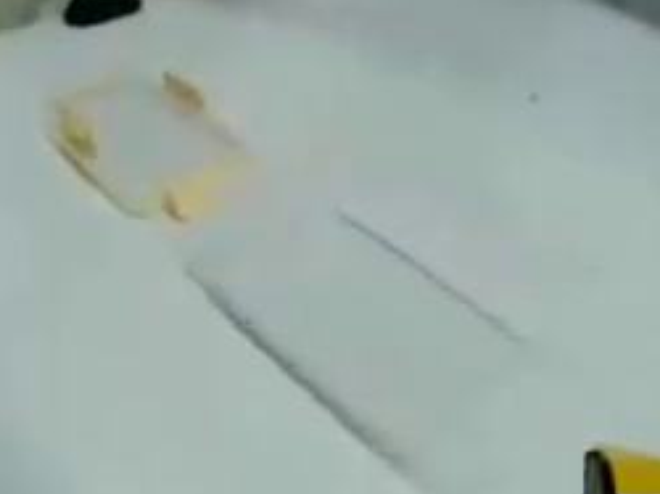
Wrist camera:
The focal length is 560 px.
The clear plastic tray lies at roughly 41.2 cm from the camera.
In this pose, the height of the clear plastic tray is 2.9 cm.
